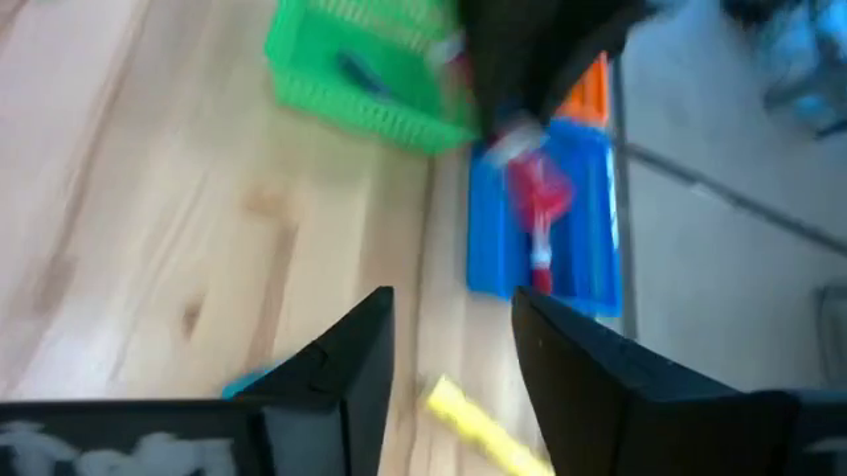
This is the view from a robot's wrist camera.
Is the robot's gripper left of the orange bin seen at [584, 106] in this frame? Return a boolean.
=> True
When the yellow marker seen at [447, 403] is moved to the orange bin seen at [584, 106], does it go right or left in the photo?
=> Right
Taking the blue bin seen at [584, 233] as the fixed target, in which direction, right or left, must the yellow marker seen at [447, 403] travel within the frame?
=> Right
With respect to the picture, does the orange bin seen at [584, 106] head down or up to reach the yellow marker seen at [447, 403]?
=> Down
